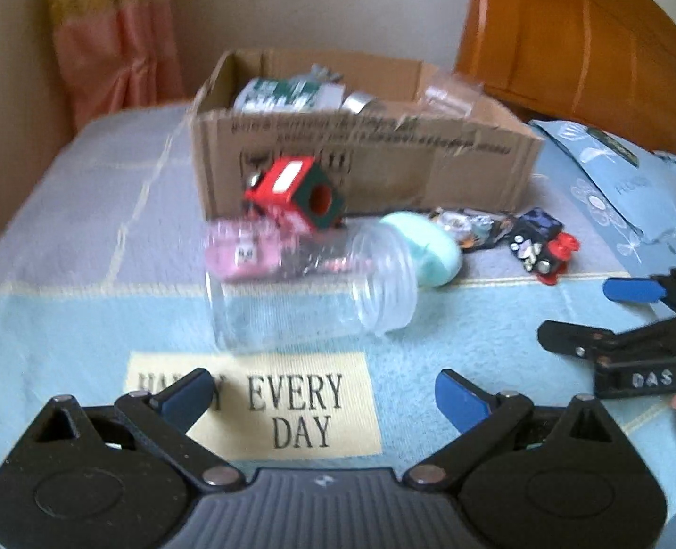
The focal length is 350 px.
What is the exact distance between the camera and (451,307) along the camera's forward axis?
200mm

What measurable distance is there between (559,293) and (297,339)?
0.633 ft

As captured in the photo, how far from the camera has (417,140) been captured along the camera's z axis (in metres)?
0.21

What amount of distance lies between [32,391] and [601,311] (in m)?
0.38

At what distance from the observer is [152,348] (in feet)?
0.52

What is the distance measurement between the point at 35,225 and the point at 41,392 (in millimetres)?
155

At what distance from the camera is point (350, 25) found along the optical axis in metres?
0.74

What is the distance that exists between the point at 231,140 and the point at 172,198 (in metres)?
0.09

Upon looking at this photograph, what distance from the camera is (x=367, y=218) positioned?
0.811ft

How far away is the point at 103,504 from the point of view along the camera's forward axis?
40 mm

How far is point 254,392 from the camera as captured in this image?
15.1 cm

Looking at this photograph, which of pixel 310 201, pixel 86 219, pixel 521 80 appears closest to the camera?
pixel 310 201

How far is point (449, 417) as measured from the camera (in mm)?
122

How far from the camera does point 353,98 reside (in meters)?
0.27

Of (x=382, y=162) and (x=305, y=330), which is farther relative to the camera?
(x=382, y=162)

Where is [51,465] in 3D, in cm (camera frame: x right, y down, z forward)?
(-5.6, 3.7, 4.4)

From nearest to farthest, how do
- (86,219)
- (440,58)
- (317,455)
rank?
1. (317,455)
2. (86,219)
3. (440,58)

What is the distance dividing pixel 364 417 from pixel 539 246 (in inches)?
6.63

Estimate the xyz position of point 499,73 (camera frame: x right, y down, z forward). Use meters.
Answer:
(0.398, -0.492, 0.690)

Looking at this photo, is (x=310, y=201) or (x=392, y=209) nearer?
(x=310, y=201)

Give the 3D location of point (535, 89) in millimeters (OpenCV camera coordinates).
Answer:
(518, -487, 719)

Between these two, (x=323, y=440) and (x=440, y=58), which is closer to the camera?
(x=323, y=440)

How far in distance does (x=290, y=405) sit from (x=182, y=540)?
0.11 m
